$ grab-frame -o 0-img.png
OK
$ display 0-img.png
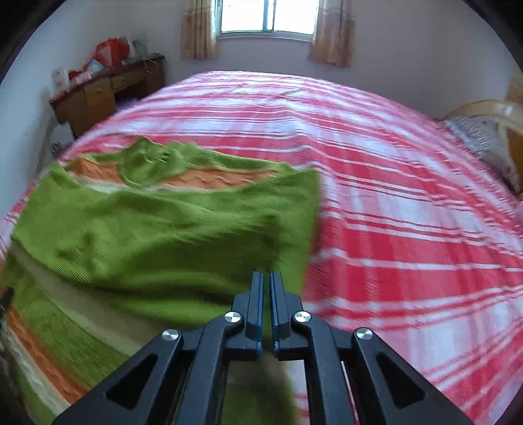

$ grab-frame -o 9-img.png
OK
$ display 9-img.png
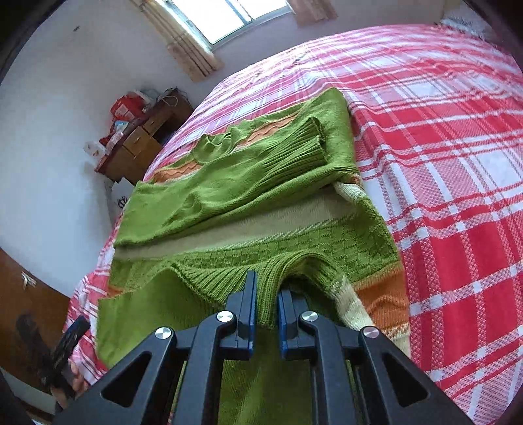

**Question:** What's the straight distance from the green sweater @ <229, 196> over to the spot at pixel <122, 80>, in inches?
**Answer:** about 114.0 inches

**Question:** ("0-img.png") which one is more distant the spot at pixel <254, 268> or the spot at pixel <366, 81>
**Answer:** the spot at pixel <366, 81>

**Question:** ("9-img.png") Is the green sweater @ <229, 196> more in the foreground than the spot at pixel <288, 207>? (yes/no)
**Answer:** no

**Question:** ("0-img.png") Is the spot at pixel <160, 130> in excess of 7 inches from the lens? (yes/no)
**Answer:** yes

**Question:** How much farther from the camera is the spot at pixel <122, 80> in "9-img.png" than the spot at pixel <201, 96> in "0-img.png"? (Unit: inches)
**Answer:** 43.8 inches

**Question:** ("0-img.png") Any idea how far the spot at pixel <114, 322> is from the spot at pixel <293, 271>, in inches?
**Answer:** about 5.4 inches

